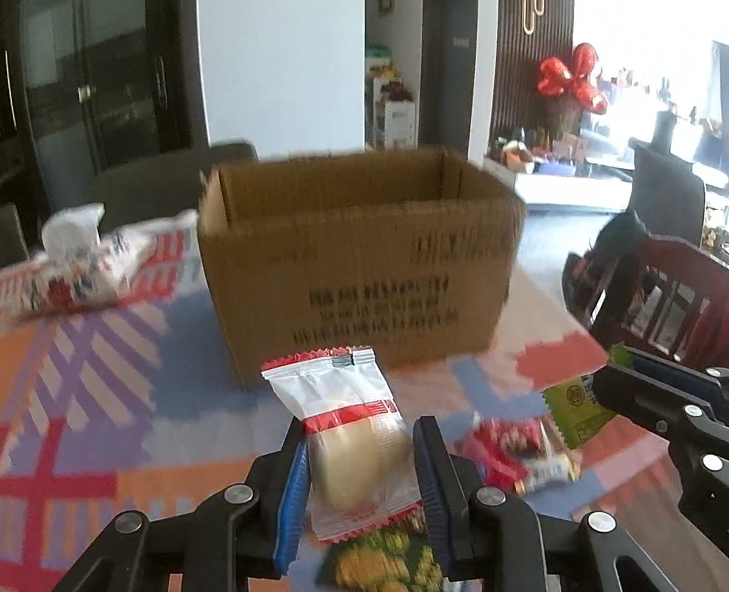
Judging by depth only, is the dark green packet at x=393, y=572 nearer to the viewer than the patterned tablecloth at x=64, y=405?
Yes.
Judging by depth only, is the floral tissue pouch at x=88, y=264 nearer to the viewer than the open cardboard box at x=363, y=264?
No.
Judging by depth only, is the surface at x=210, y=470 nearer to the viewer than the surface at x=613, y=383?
No.
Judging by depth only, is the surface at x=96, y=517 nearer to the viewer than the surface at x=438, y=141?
Yes.
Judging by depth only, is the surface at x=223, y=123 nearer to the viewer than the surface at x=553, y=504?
No.
